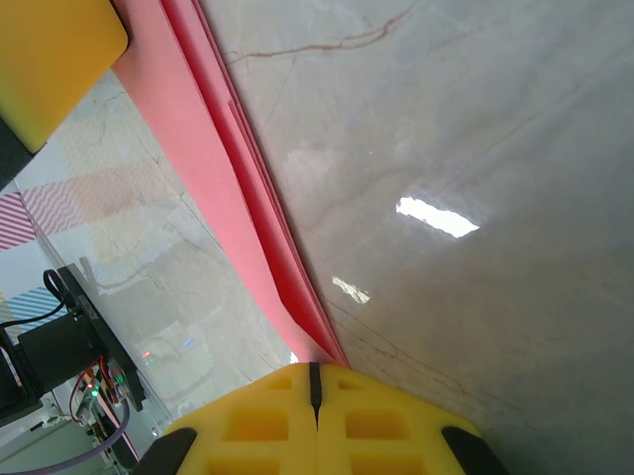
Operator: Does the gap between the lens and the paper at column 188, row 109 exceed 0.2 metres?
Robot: nope
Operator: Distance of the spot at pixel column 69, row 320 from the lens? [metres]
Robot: 0.39 metres
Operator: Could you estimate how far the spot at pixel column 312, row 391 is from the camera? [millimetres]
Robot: 75 millimetres
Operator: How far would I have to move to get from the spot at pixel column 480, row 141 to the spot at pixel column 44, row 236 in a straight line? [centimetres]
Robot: 60 centimetres
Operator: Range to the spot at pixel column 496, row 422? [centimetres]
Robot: 6 centimetres
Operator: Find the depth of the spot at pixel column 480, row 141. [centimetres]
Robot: 5 centimetres
